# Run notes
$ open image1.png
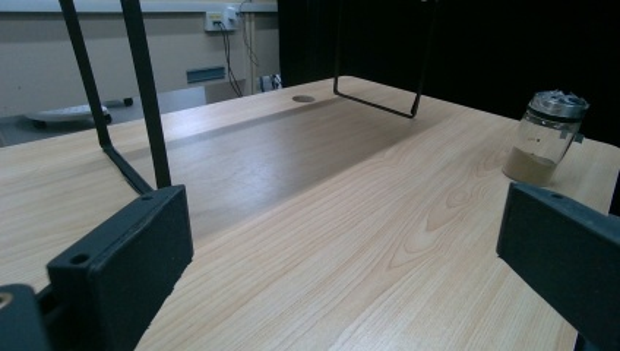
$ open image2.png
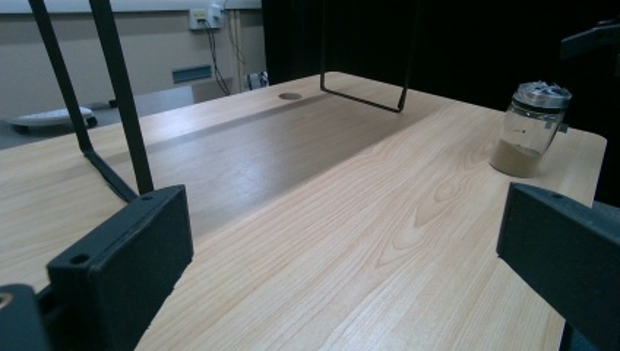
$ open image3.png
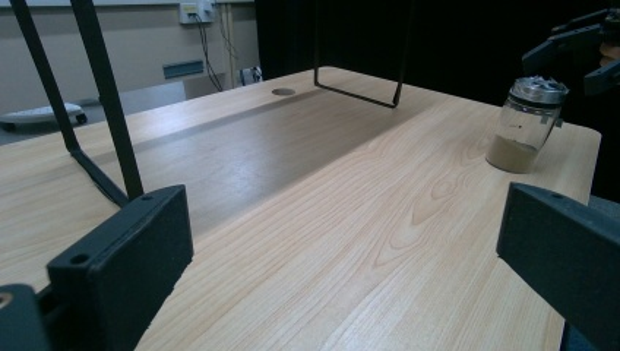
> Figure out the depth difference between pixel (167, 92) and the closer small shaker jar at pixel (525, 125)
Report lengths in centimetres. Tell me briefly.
Just about 142.0 centimetres.
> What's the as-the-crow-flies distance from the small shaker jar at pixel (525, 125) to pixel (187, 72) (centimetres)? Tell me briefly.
Close to 163.2 centimetres.
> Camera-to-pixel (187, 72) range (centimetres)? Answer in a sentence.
That's 165.0 centimetres.
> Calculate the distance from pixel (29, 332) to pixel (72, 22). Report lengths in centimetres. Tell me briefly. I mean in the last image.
Somewhere around 160.8 centimetres.
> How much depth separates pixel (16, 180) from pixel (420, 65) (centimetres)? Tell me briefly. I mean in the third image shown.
Something like 82.1 centimetres.
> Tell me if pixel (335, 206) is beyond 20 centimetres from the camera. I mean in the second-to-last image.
yes
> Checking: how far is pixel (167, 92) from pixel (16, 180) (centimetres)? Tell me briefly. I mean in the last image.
Around 159.9 centimetres, point to point.
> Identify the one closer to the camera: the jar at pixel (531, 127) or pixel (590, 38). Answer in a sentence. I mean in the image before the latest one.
The closer one is the jar at pixel (531, 127).
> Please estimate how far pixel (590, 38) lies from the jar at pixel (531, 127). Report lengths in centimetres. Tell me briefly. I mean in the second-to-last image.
About 26.4 centimetres.
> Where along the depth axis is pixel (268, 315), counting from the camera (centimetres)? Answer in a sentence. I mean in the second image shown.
It's roughly 21.9 centimetres from the lens.
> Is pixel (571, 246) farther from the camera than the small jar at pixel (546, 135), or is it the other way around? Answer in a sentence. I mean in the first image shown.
I'd go with the small jar at pixel (546, 135).
